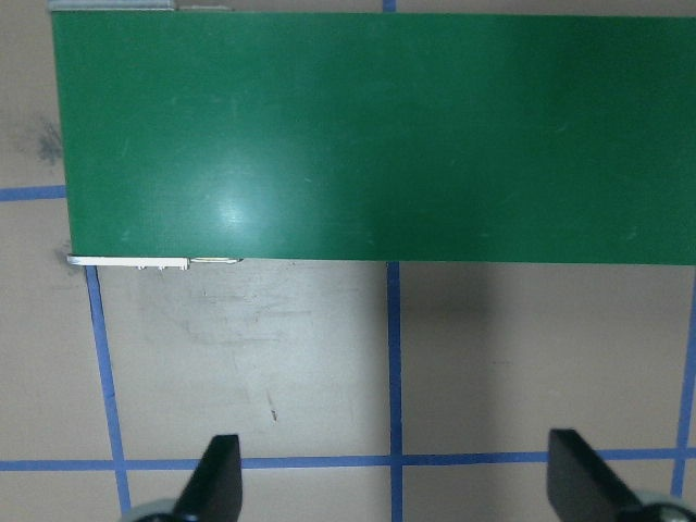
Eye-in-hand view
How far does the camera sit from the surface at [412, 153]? 31.9 cm
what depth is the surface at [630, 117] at 31.8 cm
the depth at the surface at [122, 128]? 31.8 cm
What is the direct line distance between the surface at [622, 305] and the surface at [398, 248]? 20.5 cm
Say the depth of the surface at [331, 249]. 32.8 cm
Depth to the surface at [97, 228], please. 32.9 cm
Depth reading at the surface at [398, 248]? 32.8 cm
